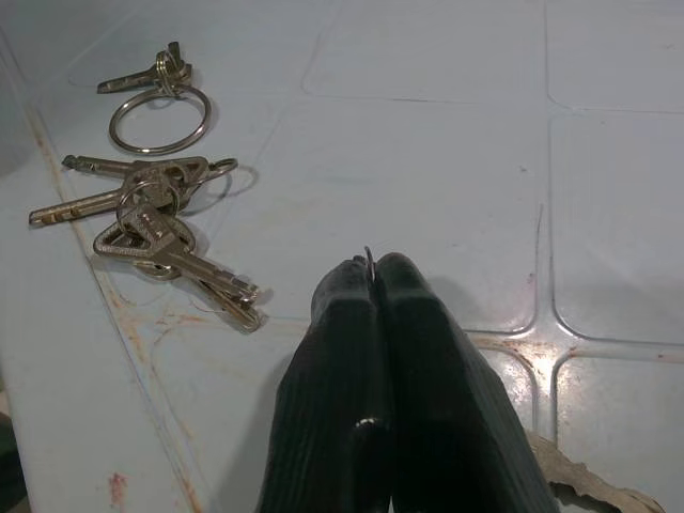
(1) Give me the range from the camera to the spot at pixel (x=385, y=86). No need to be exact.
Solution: ~0.19 metres
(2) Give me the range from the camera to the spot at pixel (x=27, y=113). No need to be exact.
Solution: ~0.18 metres
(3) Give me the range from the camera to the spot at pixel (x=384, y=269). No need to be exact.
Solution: ~0.10 metres
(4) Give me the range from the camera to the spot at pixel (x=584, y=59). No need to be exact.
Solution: ~0.20 metres
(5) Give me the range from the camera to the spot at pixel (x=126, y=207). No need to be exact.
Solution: ~0.14 metres
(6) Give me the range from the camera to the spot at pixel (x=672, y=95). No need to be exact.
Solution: ~0.19 metres
